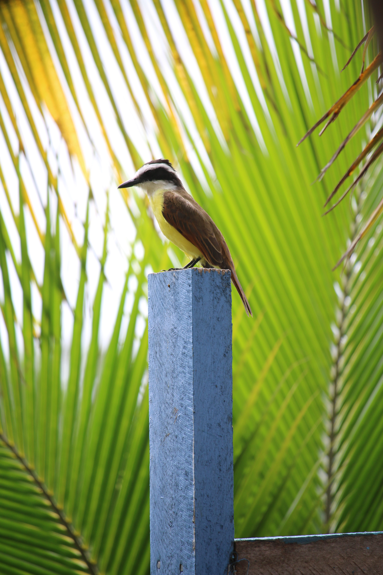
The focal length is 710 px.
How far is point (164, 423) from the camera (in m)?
0.606
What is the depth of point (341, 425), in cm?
89.1
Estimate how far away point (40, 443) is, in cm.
77.7
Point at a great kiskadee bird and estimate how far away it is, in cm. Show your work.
Pixel: (185, 219)
Edge pixels: (142, 166), (251, 315)
Size in pixels = sqrt((251 - 142)^2 + (315 - 166)^2) = 185 px
Actual size ≈ 20.5 cm
Depth = focal length * actual size / size in pixels = 710 * 20.5 / 185 = 78.7 cm
